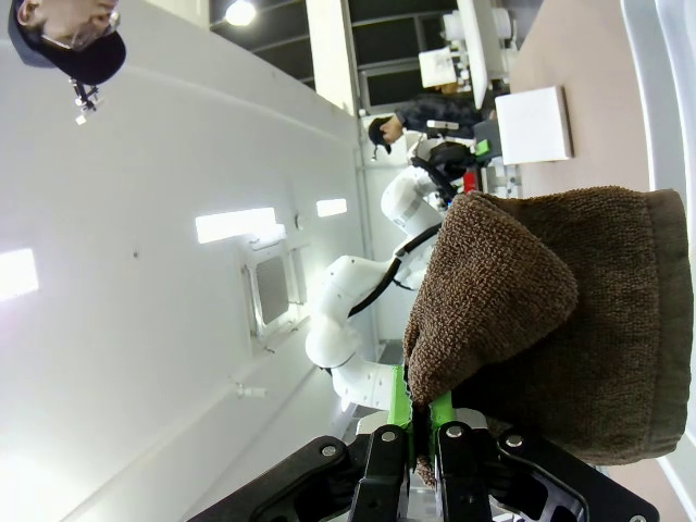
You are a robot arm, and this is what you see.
### Camera distance of the surface at (346, 121) (cm)? Tell me briefly.
It's about 557 centimetres away.

### How far is the surface at (488, 53) from where the picture was taken (cm)? Tell me briefly.
About 148 centimetres from the camera.

### Range to the surface at (560, 28) (cm)? Tell me briefly.
Maybe 40 centimetres.

### i need the depth for the surface at (339, 133)
In cm, please. Tell me briefly.
557 centimetres from the camera.

### How far away from the viewer does the surface at (678, 280) sit (cm)? Tell me briefly.
I'd say 10 centimetres.

### what's the real distance the surface at (352, 95) to the surface at (488, 53)
In cm, please. Tell me briefly.
Close to 442 centimetres.

### How far is the surface at (352, 95) from where the picture was taken (cm)? Tell me briefly.
It's roughly 554 centimetres from the lens.

